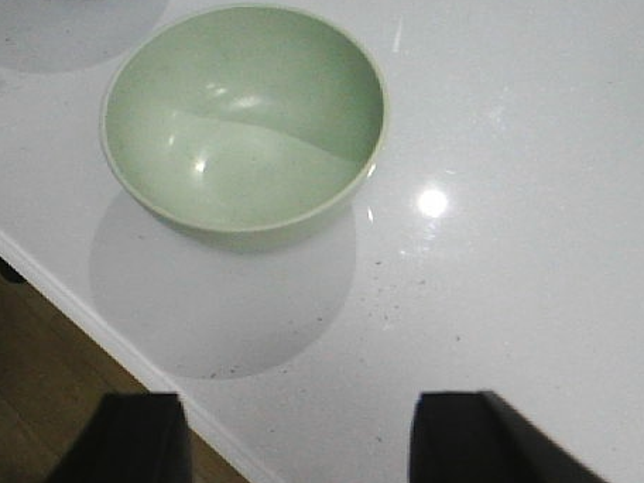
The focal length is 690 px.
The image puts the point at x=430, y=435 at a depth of 98 mm.
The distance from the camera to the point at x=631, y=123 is 393 mm.
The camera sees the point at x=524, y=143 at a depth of 385 mm.
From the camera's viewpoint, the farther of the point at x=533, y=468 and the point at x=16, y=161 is the point at x=16, y=161.
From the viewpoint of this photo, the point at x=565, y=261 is 350 mm away.
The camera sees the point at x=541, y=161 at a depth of 379 mm.
